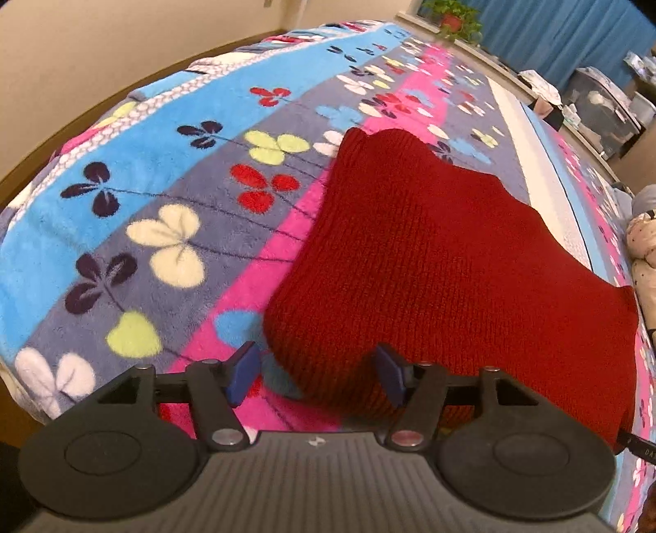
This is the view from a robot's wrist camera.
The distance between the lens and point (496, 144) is 55.7 cm.
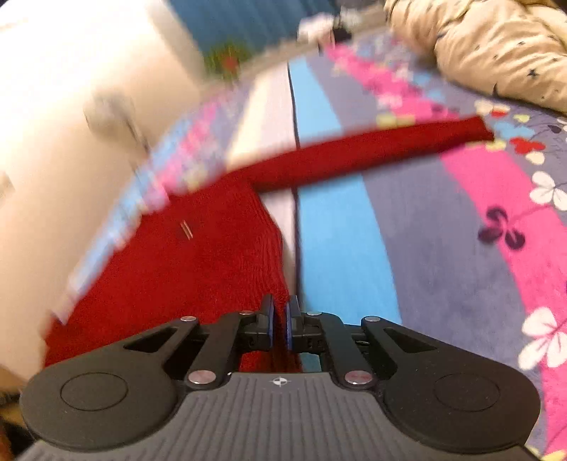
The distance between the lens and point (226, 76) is 181.4 cm.
